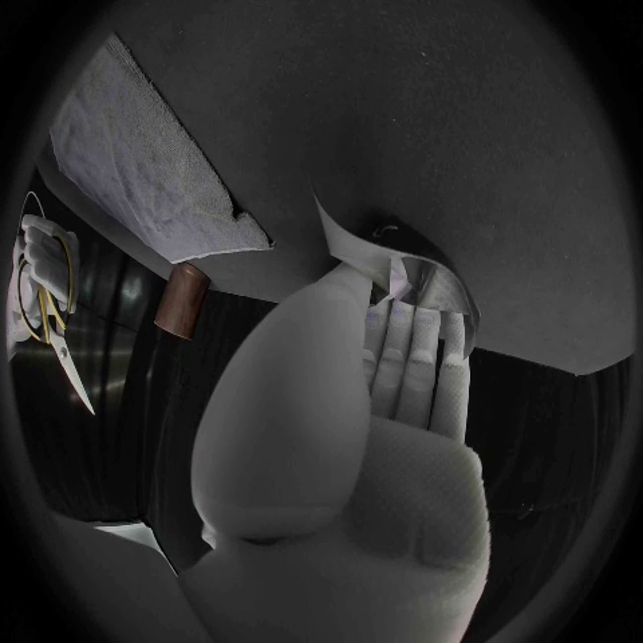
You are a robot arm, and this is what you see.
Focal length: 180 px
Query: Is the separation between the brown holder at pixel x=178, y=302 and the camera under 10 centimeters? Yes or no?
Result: no
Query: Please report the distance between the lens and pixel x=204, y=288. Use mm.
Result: around 323 millimeters
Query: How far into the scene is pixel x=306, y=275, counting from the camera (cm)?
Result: around 19.5 centimeters
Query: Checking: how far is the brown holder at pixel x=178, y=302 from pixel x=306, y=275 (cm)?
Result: around 26.7 centimeters
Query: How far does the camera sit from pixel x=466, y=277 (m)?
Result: around 0.109 meters
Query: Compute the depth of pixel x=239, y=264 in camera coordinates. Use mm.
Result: around 223 millimeters
